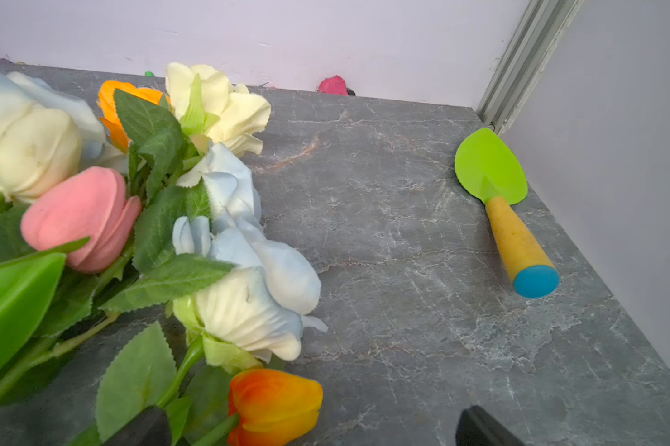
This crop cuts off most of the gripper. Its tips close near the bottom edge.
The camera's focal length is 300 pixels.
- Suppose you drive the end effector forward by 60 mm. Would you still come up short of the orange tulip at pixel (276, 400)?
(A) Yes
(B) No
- (B) No
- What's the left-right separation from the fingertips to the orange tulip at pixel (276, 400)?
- 14 mm to the left
